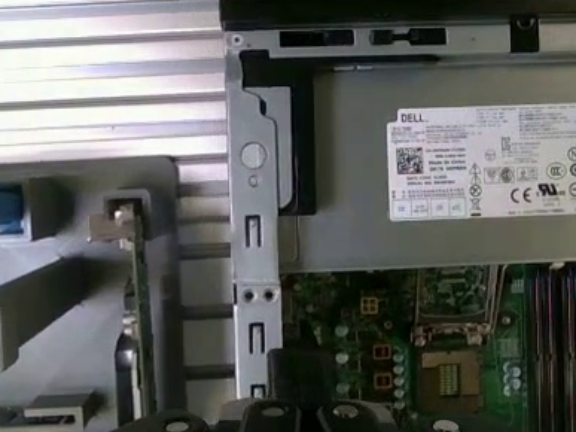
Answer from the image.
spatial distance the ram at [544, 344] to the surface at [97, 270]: 28.4 centimeters.
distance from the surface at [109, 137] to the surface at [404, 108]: 21.6 centimeters.
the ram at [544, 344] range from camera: 37.7 centimeters.
